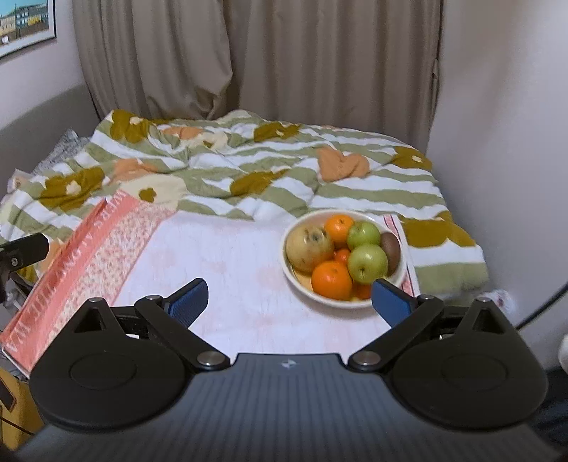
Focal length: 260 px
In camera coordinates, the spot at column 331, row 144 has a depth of 115 cm.
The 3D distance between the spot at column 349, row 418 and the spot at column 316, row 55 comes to 150 cm.
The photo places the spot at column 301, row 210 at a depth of 82 cm.
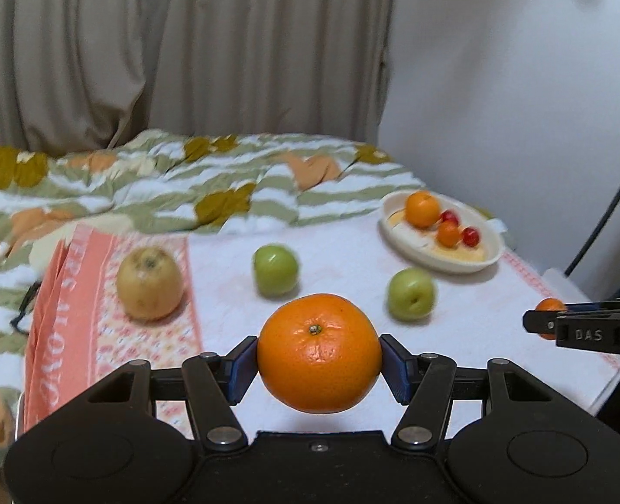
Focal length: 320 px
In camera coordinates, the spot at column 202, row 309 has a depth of 32 cm.
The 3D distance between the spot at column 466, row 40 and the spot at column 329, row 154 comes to 70 cm.
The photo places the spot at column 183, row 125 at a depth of 132 cm.
